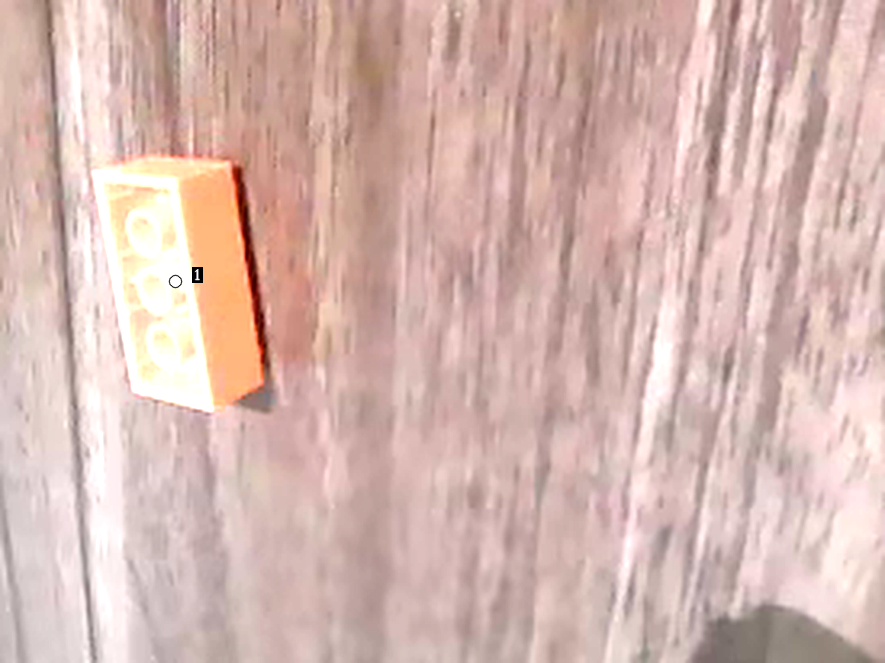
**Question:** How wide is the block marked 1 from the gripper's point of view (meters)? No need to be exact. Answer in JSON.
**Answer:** {"estimate_m": 0.02}

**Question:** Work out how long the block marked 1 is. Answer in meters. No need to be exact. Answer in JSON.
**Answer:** {"estimate_m": 0.04}

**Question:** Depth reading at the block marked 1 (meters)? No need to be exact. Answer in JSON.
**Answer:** {"estimate_m": 0.16}

